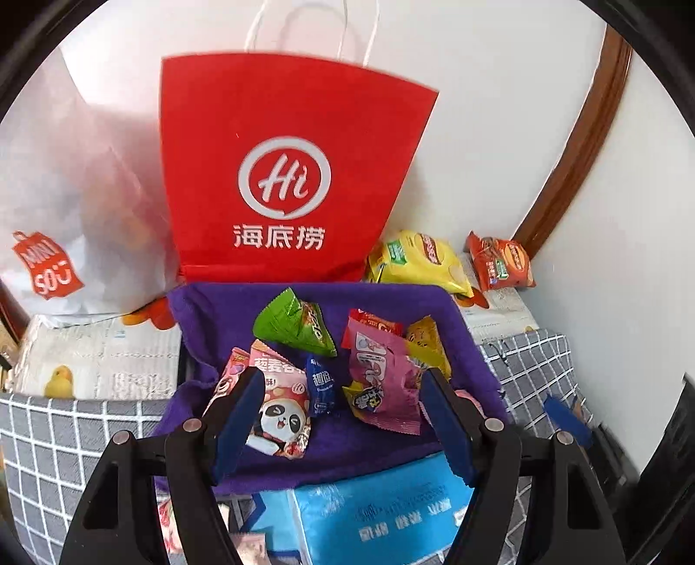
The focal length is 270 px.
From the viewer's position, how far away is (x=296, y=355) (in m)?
0.278

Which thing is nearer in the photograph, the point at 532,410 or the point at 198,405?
the point at 198,405

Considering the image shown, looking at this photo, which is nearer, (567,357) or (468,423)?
(468,423)

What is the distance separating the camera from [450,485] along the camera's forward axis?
16.7 cm

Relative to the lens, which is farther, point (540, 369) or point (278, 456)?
point (540, 369)

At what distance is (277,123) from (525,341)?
0.471m

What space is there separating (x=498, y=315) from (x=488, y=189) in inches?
9.51

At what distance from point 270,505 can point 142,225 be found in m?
0.301

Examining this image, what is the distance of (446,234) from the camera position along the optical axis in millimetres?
489

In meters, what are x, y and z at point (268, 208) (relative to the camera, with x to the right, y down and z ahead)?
(-0.071, -0.090, 0.239)

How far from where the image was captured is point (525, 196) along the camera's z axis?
1.514 ft

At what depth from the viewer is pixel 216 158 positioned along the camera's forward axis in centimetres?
18.4

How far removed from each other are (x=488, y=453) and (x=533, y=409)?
1.167 ft

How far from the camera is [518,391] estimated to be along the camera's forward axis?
0.315 m

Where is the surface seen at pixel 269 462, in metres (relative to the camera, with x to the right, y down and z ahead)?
(-0.063, 0.137, 0.193)

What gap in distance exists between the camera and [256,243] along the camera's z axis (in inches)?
10.48

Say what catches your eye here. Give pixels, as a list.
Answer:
- checked-cloth worktop (65, 435)

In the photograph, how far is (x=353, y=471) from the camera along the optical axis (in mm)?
183
